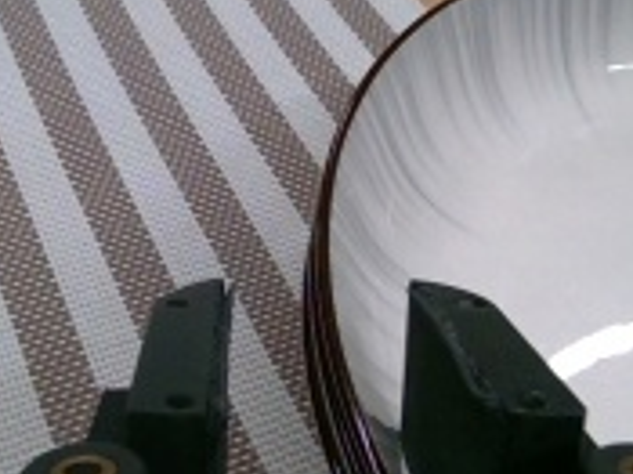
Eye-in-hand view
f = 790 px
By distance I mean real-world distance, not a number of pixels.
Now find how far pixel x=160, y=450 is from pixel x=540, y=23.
Around 12.8 cm.
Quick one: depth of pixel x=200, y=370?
The depth is 8.2 cm.
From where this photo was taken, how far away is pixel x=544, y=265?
That's 16.3 cm.
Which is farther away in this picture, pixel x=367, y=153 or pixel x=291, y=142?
Pixel x=291, y=142, I'd say.
